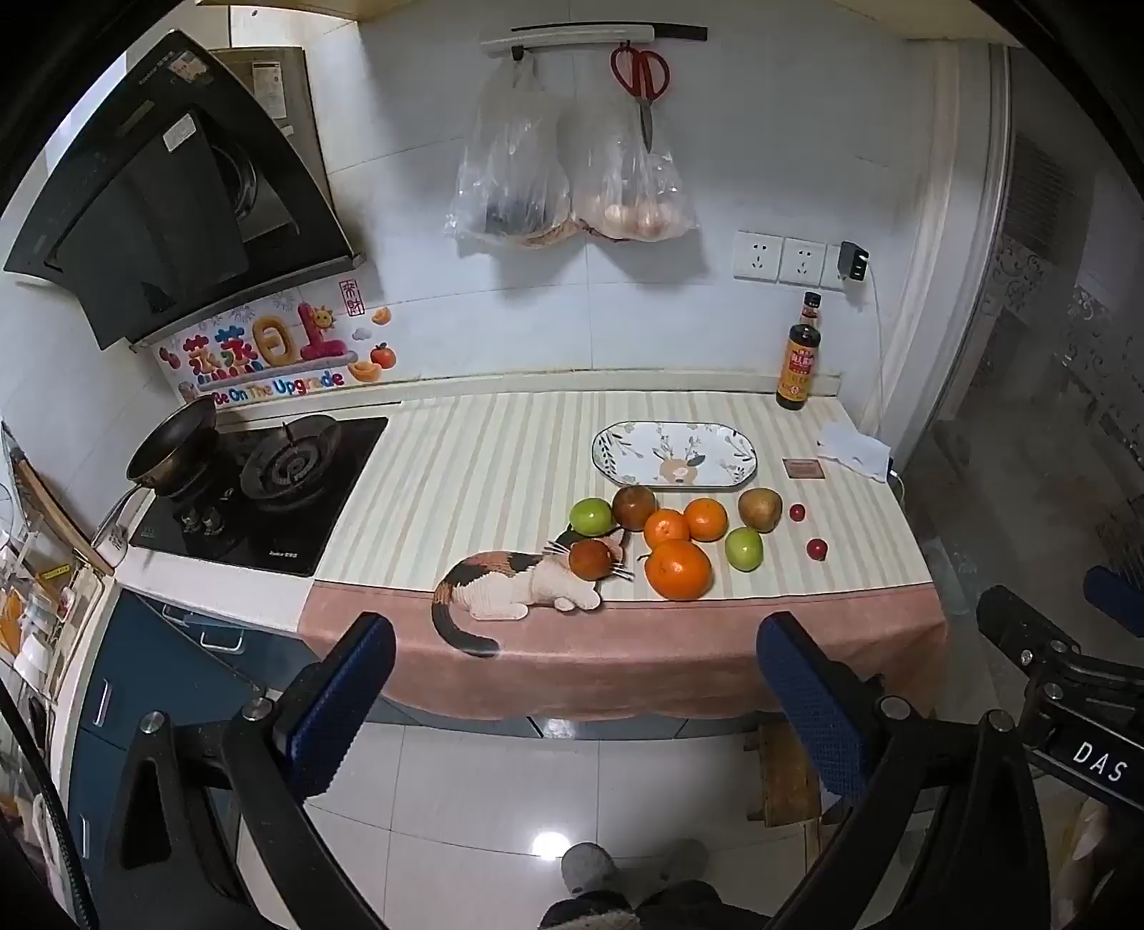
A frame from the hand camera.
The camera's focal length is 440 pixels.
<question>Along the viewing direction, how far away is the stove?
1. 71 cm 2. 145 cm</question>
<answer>1. 71 cm</answer>
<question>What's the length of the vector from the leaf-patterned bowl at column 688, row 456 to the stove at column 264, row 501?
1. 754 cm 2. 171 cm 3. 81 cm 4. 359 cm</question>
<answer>3. 81 cm</answer>
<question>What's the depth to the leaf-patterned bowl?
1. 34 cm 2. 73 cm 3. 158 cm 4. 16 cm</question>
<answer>2. 73 cm</answer>
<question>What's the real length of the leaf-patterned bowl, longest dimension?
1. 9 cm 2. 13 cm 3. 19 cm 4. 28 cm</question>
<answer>4. 28 cm</answer>
